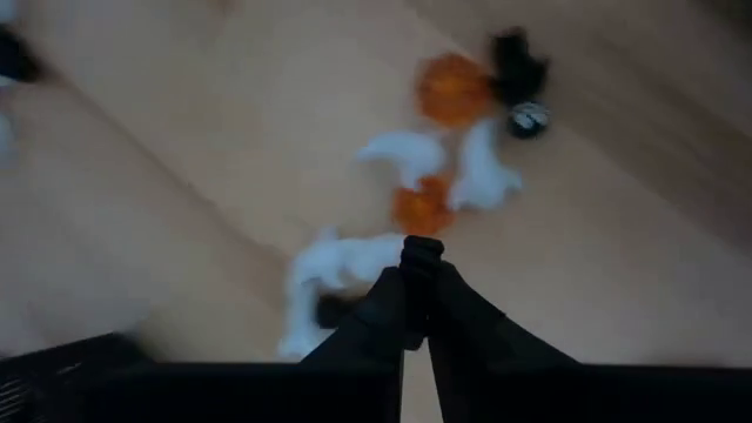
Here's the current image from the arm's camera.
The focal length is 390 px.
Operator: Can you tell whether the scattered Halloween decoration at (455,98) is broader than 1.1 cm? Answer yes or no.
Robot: Yes.
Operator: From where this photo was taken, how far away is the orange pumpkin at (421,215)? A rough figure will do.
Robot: Estimated at 14 cm.
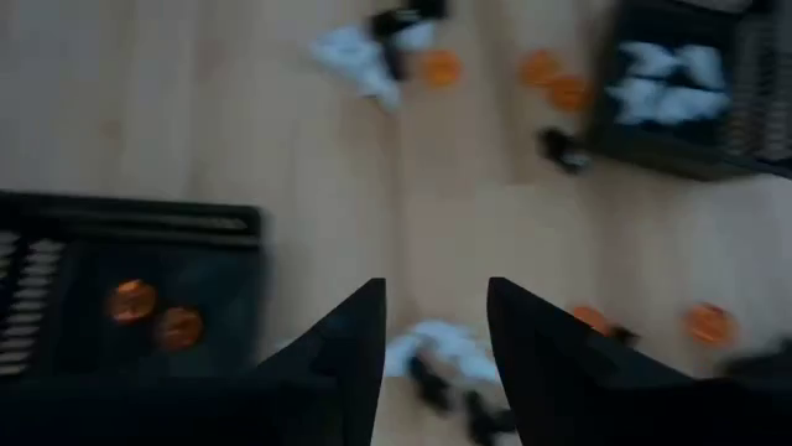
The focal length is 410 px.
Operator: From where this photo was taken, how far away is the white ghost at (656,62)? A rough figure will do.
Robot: Estimated at 27 cm.
